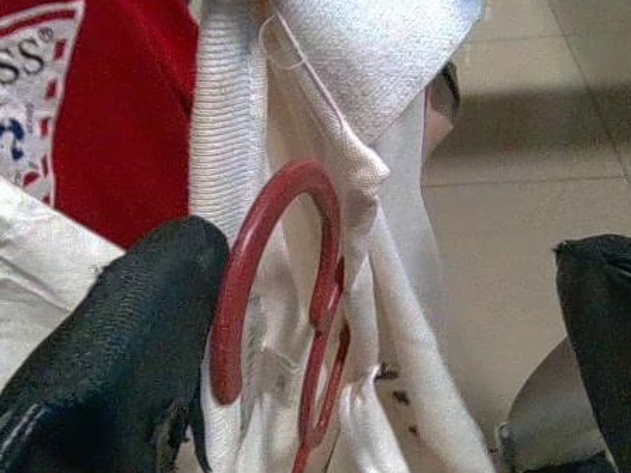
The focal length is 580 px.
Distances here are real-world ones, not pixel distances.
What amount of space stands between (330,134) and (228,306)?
0.05 meters

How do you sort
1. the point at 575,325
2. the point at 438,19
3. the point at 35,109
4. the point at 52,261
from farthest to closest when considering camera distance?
1. the point at 35,109
2. the point at 52,261
3. the point at 438,19
4. the point at 575,325

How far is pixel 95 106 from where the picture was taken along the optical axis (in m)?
0.58

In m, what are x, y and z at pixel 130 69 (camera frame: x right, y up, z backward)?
(-0.186, 0.169, -0.582)

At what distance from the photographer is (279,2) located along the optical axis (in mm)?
115

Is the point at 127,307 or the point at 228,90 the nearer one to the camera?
the point at 127,307

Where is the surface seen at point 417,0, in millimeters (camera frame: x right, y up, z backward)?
(23, 54, -127)

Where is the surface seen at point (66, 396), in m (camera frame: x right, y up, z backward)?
(-0.026, -0.017, -0.062)

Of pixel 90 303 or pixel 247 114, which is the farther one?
pixel 247 114

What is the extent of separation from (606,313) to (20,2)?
0.55 meters

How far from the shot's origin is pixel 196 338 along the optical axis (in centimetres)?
8.7

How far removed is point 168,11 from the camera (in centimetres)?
56.9

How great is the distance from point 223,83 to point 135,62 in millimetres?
511

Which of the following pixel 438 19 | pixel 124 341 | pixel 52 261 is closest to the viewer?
pixel 124 341

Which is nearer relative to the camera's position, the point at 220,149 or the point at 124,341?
the point at 124,341

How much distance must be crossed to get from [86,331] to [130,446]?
1.5 cm

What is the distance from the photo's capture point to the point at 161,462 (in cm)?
7.8

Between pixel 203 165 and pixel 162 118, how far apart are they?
544 millimetres

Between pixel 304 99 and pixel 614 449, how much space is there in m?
0.09

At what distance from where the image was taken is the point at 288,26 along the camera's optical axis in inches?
4.61

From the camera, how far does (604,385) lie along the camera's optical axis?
8.6 cm

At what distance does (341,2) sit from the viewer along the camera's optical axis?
118 millimetres

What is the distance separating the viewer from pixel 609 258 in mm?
85
